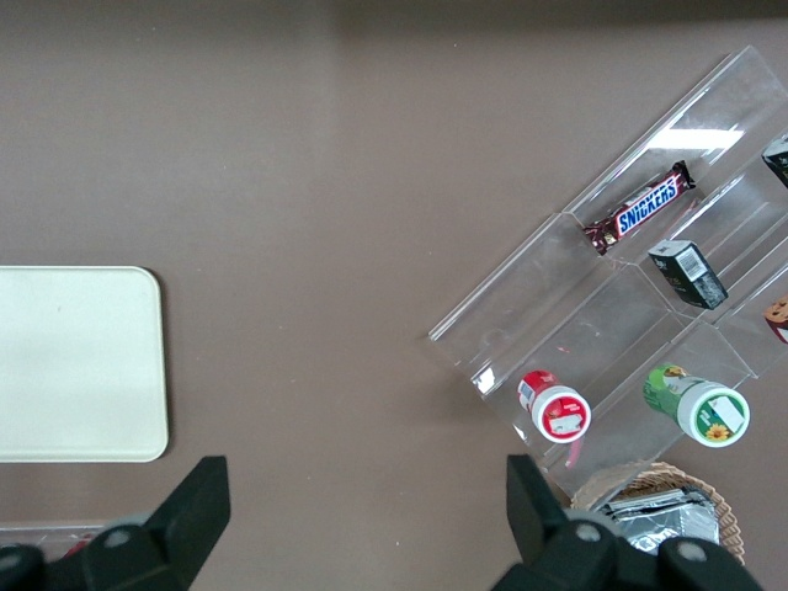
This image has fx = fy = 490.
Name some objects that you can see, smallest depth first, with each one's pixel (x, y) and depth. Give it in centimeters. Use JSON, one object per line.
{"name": "white bottle red label", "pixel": [560, 414], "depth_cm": 44.1}
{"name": "small black box", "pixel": [681, 262], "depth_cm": 45.9}
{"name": "chocolate bar", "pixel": [651, 198], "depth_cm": 55.0}

